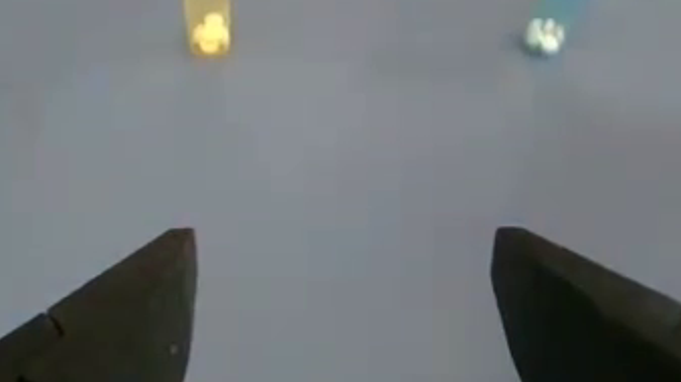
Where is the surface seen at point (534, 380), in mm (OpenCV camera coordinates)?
(27, 27, 97)

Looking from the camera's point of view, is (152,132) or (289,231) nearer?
(289,231)

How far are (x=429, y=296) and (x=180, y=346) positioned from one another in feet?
0.57

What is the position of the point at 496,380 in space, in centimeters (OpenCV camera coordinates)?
(5.4, 6.6, 23.9)

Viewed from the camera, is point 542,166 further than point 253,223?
Yes

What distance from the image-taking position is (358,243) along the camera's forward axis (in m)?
0.27

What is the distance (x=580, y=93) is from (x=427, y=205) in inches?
4.64

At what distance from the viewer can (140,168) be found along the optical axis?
0.934 ft

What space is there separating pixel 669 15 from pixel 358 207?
0.819 feet

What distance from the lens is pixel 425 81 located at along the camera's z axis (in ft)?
1.11

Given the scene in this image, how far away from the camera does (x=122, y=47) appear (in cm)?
33.6

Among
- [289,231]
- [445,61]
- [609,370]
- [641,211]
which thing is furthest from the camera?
[445,61]

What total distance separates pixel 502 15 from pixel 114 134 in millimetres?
231

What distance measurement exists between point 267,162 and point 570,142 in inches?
5.73

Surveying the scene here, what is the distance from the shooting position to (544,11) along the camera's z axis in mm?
350

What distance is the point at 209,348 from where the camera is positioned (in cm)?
23.5

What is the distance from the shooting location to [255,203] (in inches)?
10.96

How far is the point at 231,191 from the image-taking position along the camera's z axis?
28.2 centimetres

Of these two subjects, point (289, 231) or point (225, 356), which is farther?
point (289, 231)

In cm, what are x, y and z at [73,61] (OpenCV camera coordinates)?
(-13.7, -6.7, 32.6)

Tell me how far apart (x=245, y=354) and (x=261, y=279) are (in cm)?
3.2

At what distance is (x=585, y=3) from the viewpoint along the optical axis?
1.311 feet

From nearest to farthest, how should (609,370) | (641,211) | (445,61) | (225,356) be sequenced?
1. (609,370)
2. (225,356)
3. (641,211)
4. (445,61)
